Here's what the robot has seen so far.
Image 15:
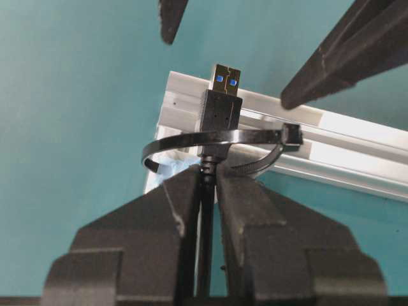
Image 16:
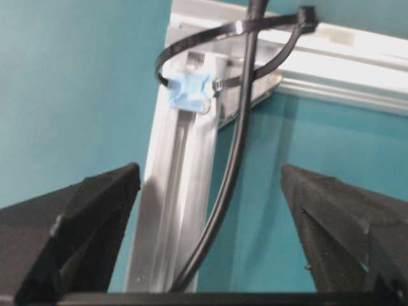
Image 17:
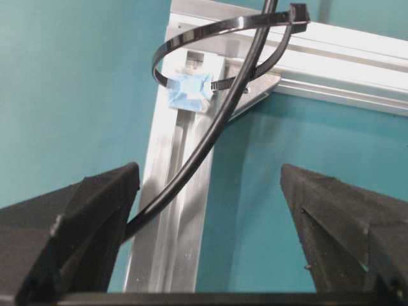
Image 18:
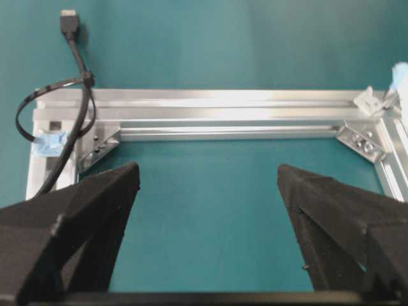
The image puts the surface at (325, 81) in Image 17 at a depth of 7.9 inches.
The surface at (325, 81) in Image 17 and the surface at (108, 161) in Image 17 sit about 4.4 inches from each other.
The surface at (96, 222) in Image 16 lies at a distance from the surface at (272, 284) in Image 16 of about 4.6 inches.
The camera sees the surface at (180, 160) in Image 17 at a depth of 7.2 inches.
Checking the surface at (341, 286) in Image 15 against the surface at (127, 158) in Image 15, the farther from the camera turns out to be the surface at (127, 158) in Image 15.
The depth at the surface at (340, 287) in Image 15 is 3.0 inches.
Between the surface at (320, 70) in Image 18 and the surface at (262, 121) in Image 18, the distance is 4.6 inches.
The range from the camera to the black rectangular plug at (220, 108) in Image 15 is 5.7 inches.
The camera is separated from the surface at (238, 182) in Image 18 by 12.6 inches.
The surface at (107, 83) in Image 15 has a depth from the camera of 8.5 inches.
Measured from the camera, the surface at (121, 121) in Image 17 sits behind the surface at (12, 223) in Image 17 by 4.7 inches.
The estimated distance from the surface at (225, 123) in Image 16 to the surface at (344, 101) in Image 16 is 2.5 inches.
